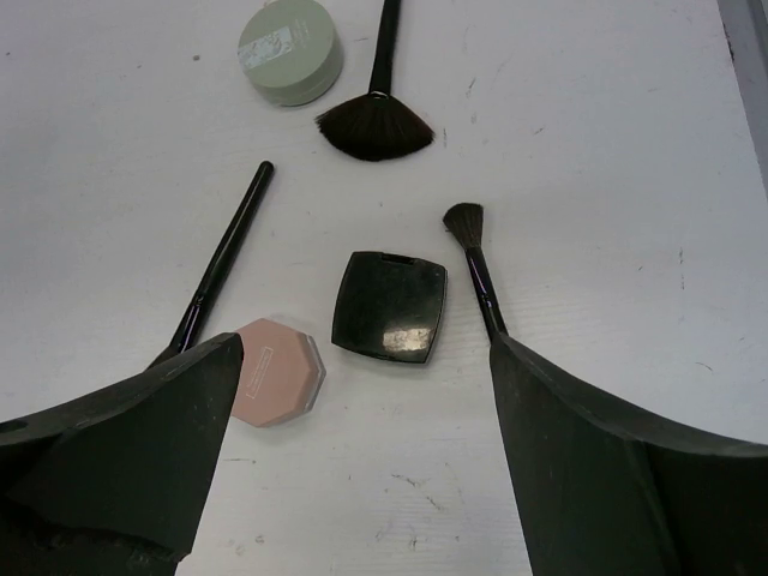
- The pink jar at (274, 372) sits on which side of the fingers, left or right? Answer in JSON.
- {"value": "left"}
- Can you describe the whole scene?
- Several makeup items are spread out on a scuffed white surface, seen from above. There are three black-handled brushes, a round pale green container, a pink container with angled sides and a glossy black compact-like case. Two dark gripper fingers reach in from the bottom of the view.
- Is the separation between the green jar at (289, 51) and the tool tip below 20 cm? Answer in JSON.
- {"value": false}
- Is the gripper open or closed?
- The gripper is open, with a wide gap between its two dark fingers.
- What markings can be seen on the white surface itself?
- The white surface has small dark scuffs and scratches scattered across it.
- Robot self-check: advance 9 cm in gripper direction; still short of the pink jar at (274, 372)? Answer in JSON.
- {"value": false}
